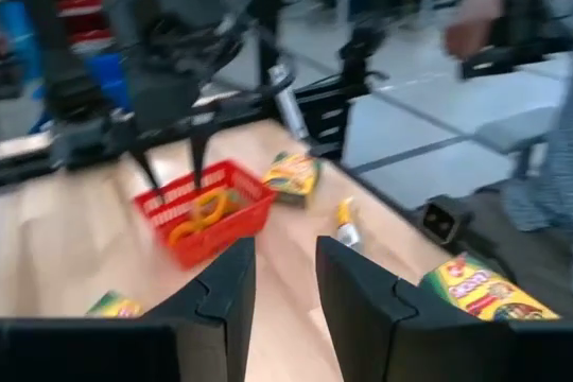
Turning the picture 90 degrees anticlockwise into portrait, which half would hold the yellow-green crayon box seen at column 113, row 306, the bottom or top?
A) bottom
B) top
A

Does moving the yellow-green crayon box seen at column 113, row 306 to the image centre require decreasing its x-coordinate?
A) no
B) yes
A

